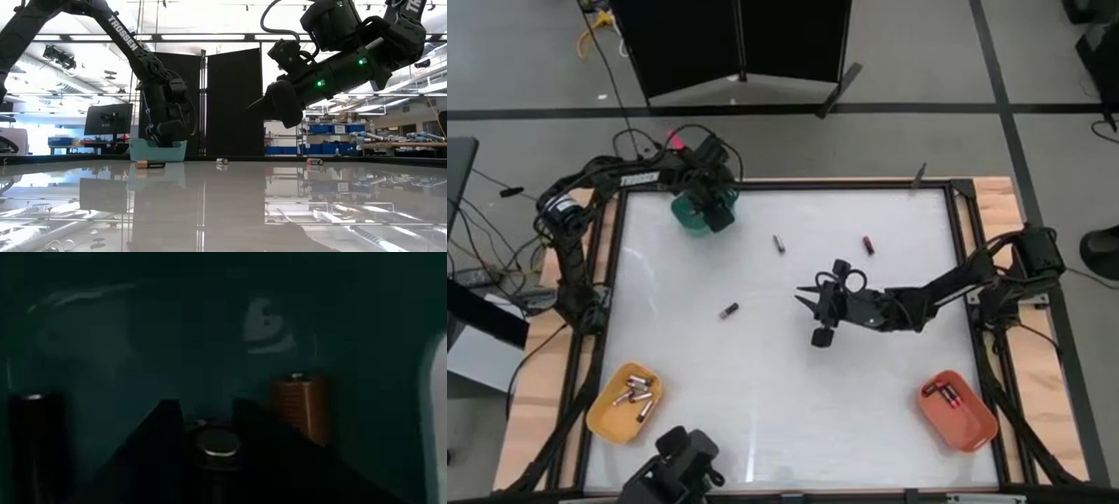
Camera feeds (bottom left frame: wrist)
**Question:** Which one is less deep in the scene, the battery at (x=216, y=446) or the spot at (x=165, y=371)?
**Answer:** battery at (x=216, y=446)

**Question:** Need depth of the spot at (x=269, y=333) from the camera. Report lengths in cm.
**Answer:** 11.2

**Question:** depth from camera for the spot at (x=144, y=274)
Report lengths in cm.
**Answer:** 10.6

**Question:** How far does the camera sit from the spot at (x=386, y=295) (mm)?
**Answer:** 87

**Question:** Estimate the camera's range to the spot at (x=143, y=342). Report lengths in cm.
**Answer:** 11.2

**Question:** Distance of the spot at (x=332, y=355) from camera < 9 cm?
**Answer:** no

